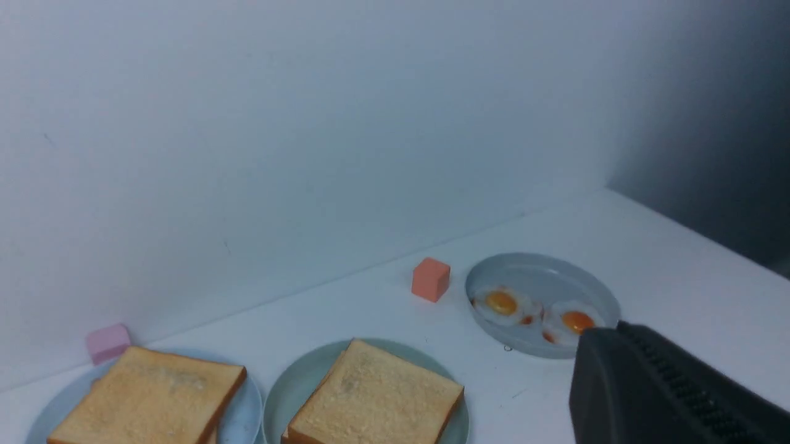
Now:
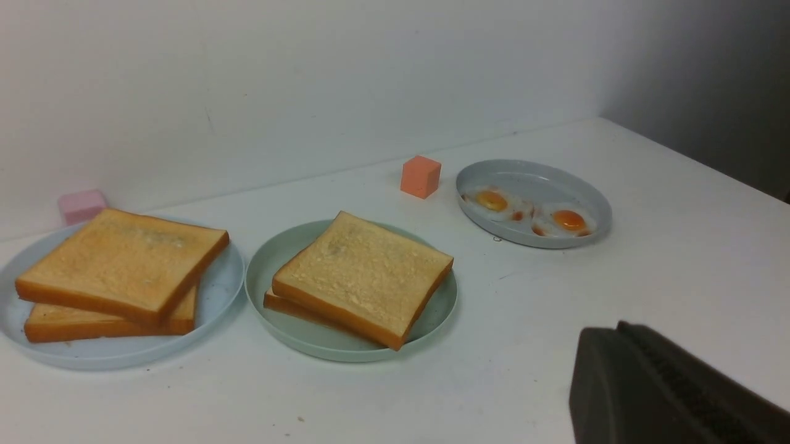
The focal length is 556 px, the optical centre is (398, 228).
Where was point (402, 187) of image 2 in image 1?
[413, 290]
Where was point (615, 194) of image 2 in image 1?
[624, 285]
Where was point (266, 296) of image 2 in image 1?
[283, 438]
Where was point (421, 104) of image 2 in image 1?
[429, 205]
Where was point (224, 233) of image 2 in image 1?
[242, 369]
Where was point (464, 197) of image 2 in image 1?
[473, 302]
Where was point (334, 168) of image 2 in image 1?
[347, 272]
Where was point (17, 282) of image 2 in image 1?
[49, 441]
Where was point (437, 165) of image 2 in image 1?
[446, 268]
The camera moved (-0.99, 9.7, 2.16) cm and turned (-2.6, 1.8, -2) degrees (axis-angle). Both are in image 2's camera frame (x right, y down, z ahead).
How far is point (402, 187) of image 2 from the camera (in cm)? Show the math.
Same point in image 1: (413, 290)
Lens distortion: small
With the camera's turn undone = (413, 290) rotated by (2.6, -1.8, 2) degrees = (394, 265)
Disparity in y = 265 − 187 = 78 px
Pixels from centre = 265 − 228 = 37 px
Depth = (focal length × move down − pixels from centre × move ahead) ÷ disparity = (556 × 9.7 − 37 × 2.16) ÷ 78 = (5393.2 − 79.92) ÷ 78 = 5313.28 ÷ 78 = 68.1 cm
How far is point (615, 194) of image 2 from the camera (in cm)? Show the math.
Same point in image 1: (624, 285)
Lens distortion: small
With the camera's turn undone = (624, 285) rotated by (2.6, -1.8, 2) degrees = (601, 266)
Disparity in y = 266 − 194 = 72 px
Pixels from centre = 266 − 228 = 38 px
Depth = (focal length × move down − pixels from centre × move ahead) ÷ disparity = (556 × 9.7 − 38 × 2.16) ÷ 72 = (5393.2 − 82.08) ÷ 72 = 5311.12 ÷ 72 = 73.8 cm
